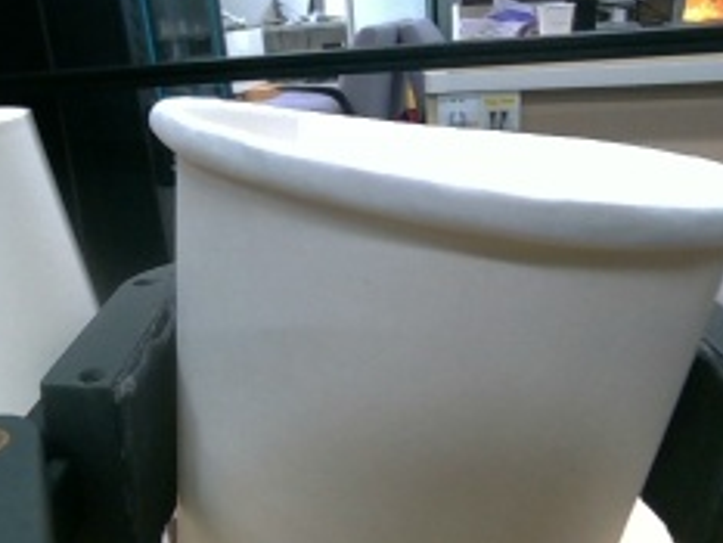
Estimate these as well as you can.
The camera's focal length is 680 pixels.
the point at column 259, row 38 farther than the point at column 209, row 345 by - 4.6 meters
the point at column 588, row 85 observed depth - 1.4 meters
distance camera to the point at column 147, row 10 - 1.5 meters
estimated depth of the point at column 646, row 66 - 1.4 meters
